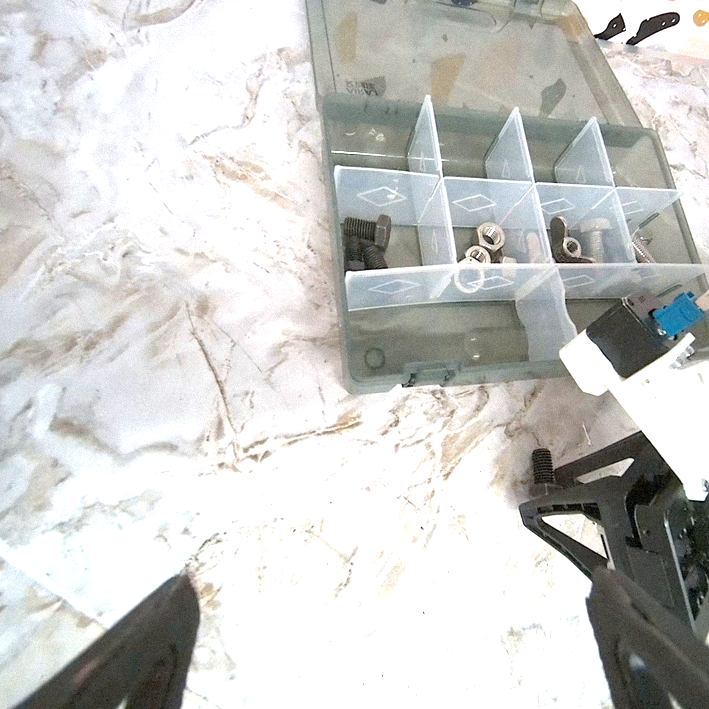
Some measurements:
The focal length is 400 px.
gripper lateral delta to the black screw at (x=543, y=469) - Right: 10.4 centimeters.
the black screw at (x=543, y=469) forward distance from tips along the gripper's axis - 16.0 centimeters.
